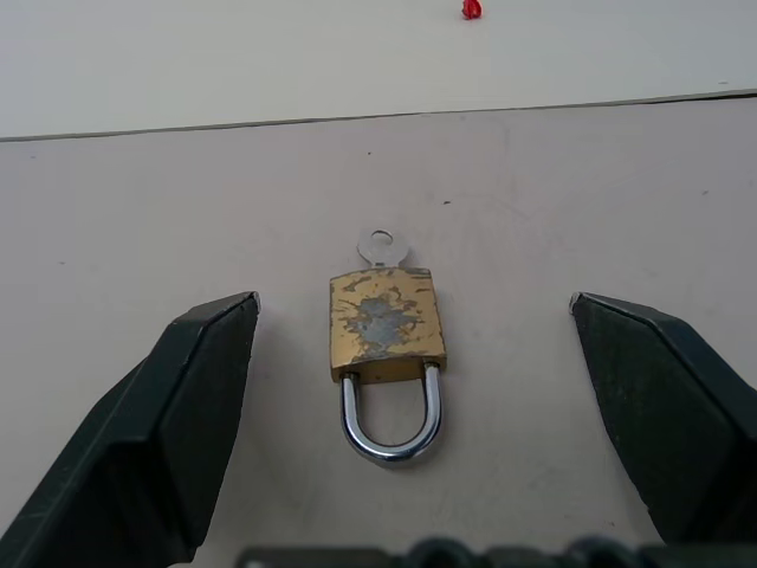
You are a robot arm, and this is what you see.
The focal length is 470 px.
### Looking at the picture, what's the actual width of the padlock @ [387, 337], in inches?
0.9 in

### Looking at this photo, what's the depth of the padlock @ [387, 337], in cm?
9.8 cm

